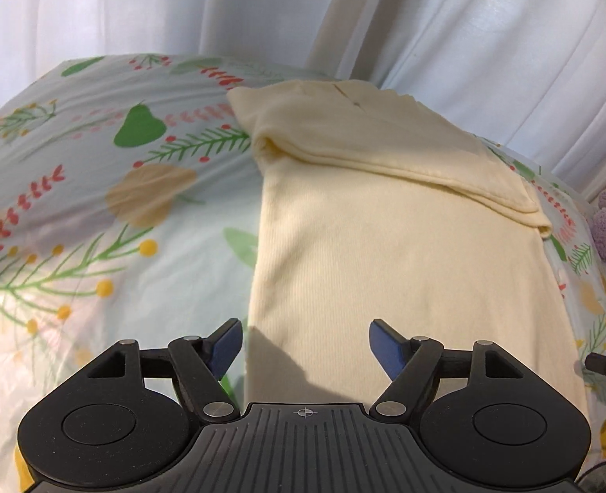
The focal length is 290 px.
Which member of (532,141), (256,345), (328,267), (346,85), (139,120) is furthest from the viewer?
(532,141)

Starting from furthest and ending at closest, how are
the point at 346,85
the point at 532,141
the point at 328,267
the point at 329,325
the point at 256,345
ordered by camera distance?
the point at 532,141, the point at 346,85, the point at 328,267, the point at 329,325, the point at 256,345

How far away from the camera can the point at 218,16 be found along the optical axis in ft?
1.14

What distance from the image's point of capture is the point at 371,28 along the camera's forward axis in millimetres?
379

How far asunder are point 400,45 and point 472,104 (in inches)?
8.07

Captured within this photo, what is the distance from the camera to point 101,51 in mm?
364

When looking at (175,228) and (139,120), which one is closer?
(175,228)

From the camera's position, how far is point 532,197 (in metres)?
0.36

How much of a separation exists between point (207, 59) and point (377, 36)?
283mm

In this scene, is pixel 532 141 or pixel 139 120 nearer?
pixel 139 120

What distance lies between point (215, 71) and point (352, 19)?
0.23 m

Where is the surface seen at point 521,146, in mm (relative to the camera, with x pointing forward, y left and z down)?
(526, -522, -244)

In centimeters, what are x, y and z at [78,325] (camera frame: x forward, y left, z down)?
(14.0, 14.2, 4.9)

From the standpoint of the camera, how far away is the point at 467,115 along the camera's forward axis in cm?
50.5

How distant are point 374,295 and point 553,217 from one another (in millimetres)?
460

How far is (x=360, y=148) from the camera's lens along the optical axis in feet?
0.97

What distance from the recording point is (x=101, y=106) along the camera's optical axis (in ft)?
0.89

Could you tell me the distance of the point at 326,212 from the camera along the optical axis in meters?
0.23

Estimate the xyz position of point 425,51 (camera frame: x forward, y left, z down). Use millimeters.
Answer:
(400, -215, -345)

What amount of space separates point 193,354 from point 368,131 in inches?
12.39

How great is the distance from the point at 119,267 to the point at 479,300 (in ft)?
0.96

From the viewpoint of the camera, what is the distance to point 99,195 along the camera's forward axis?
0.656 feet

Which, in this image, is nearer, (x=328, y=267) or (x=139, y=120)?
(x=328, y=267)
